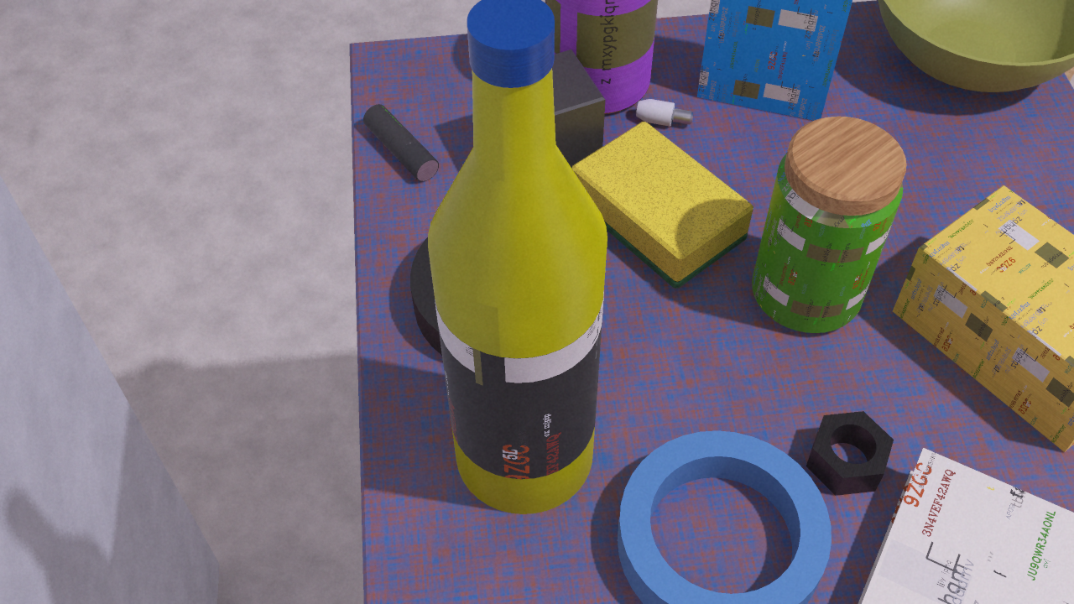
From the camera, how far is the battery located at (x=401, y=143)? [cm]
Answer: 74.8
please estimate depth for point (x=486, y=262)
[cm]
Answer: 45.0
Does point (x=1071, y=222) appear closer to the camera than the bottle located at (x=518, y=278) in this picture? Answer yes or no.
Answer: No
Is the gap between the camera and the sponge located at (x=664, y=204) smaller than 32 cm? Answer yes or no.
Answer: No
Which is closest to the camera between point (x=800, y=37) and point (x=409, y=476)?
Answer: point (x=409, y=476)
